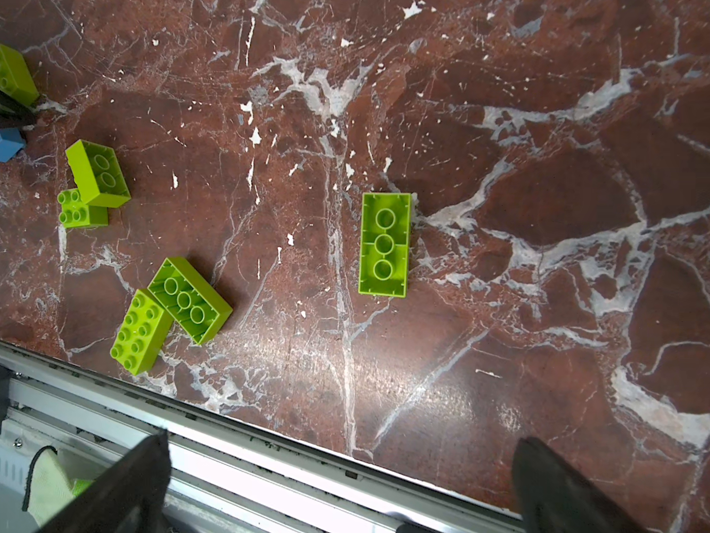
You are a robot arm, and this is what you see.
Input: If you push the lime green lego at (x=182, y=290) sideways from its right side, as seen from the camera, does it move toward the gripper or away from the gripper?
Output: away from the gripper
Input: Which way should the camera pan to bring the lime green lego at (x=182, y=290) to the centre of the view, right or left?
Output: left
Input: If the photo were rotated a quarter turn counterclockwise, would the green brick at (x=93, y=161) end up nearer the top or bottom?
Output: bottom
